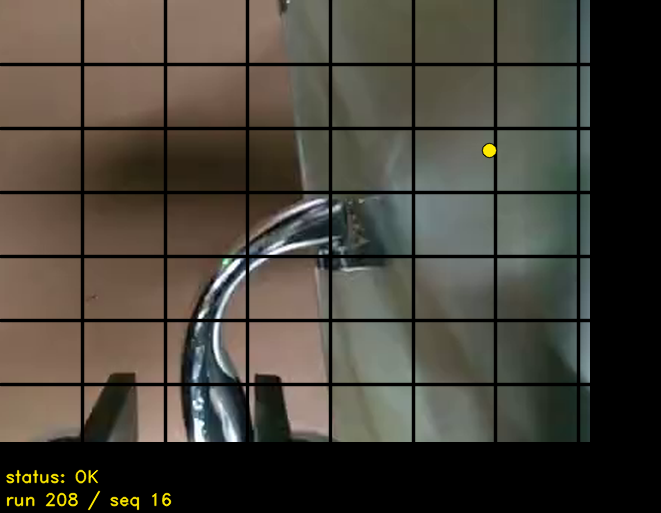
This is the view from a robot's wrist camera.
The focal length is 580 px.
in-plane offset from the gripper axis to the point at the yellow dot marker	0.058 m to the right and 0.069 m up
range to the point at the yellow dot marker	0.106 m
